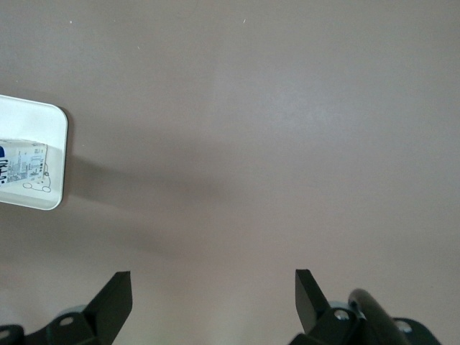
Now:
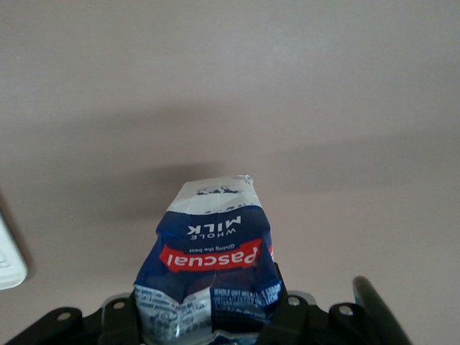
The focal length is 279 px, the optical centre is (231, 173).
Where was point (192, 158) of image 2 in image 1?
[227, 163]
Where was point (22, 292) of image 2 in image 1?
[46, 218]
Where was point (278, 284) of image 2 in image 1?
on the gripper
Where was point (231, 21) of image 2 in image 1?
[294, 78]
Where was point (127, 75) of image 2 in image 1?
[207, 86]
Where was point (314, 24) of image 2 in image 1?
[351, 102]
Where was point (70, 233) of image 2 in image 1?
[108, 185]
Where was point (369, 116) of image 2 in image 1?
[369, 182]
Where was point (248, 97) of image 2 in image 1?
[286, 134]
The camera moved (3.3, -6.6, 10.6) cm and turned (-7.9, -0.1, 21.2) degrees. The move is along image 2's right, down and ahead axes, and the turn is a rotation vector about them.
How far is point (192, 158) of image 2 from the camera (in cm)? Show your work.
Match in image 1: (227, 163)
Lens distortion: small
With the camera's turn undone = (227, 163) rotated by (7.9, 0.1, -21.2) degrees = (217, 127)
Disparity in y = 127 - 158 = -31 px
Pixels from centre = 127 - 173 = -46 px
Depth = (focal length · move down - pixels from centre · move ahead) / disparity = (279 · (-6.6) - (-46) · 10.6) / (-31) = (-1841.4 - (-487.6)) / (-31) = -1353.8 / (-31) = 43.7 cm
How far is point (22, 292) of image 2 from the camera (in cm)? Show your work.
Match in image 1: (46, 218)
Lens distortion: small
With the camera's turn undone = (46, 218) rotated by (7.9, 0.1, -21.2) degrees = (73, 242)
Disparity in x = 73 - 22 = 51 px
Pixels from centre = 73 - 231 = -158 px
Depth = (focal length · move right - pixels from centre · move ahead) / disparity = (279 · 3.3 - (-158) · 10.6) / 51 = (920.7 - (-1674.8)) / 51 = 2595.5 / 51 = 50.9 cm
